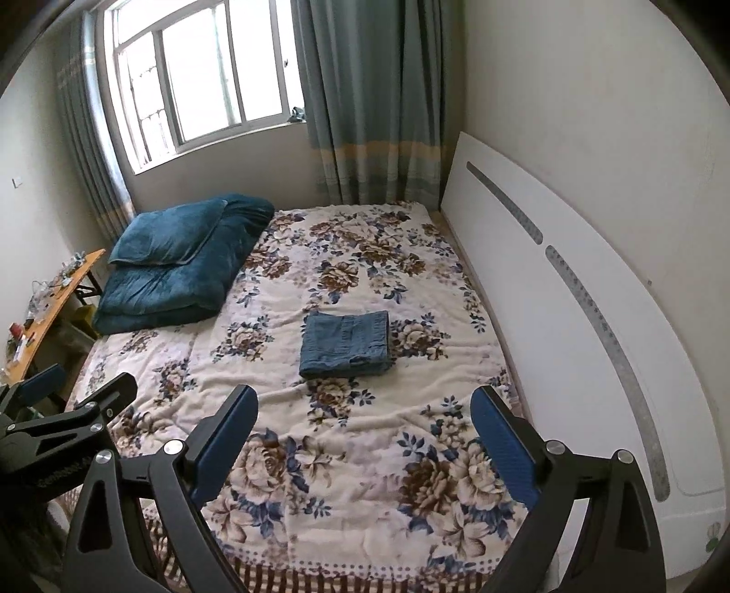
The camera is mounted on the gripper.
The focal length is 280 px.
Estimate the distance that separates the bed at x=319, y=456 and the point at x=313, y=370. Report lengths in millimeters. Roughly is fine. Answer in a sentence.
Answer: It's about 246mm.
the bed at x=319, y=456 further from lens than the point at x=211, y=177
Answer: Nope
Estimate how far the point at x=211, y=177 lies from the point at x=494, y=508 in the physical scene. Report lengths in millimeters. Roughly is fine. Tell me briefly.
Answer: 2191mm or so.
